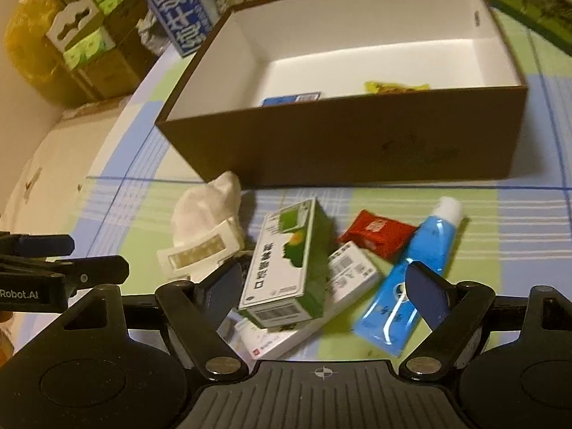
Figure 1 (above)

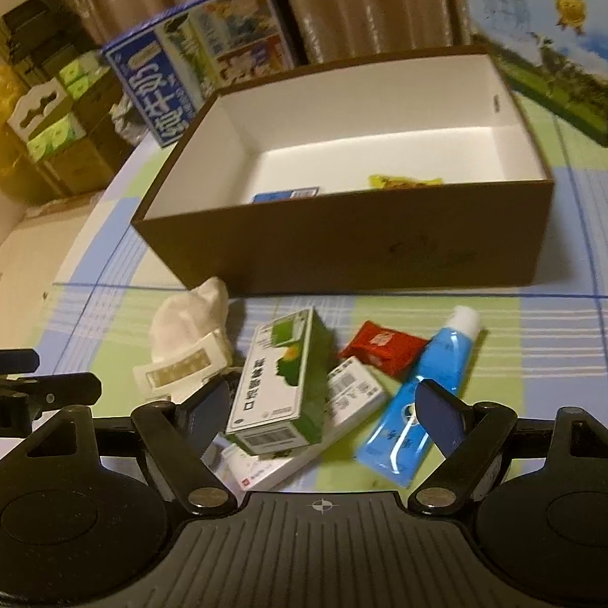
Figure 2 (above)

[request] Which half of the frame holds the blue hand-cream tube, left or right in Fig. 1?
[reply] Right.
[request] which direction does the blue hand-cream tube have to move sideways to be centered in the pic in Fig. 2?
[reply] Left.
